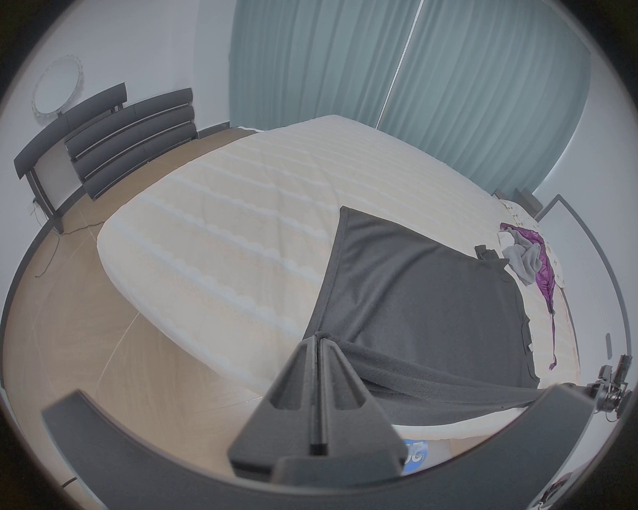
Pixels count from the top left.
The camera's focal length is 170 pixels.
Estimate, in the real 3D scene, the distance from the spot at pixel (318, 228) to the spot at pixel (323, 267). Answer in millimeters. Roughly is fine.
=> Measured in 3D, the distance from the spot at pixel (318, 228) to the spot at pixel (323, 267) is 77 mm.
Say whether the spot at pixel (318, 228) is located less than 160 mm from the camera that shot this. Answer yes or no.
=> no
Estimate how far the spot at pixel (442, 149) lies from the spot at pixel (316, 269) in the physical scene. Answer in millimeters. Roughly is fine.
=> Straight-line distance, the spot at pixel (316, 269) to the spot at pixel (442, 149): 1658 mm.
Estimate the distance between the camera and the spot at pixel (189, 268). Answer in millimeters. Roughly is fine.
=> From the lens, the spot at pixel (189, 268) is about 201 mm away.
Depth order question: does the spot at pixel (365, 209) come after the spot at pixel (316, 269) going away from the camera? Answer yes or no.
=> yes
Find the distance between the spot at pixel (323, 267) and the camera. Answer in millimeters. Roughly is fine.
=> The camera sees the spot at pixel (323, 267) at a depth of 252 mm.
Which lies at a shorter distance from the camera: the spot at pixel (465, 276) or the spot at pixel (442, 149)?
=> The spot at pixel (465, 276) and the spot at pixel (442, 149) differ in depth, and the closer of them is the spot at pixel (465, 276).
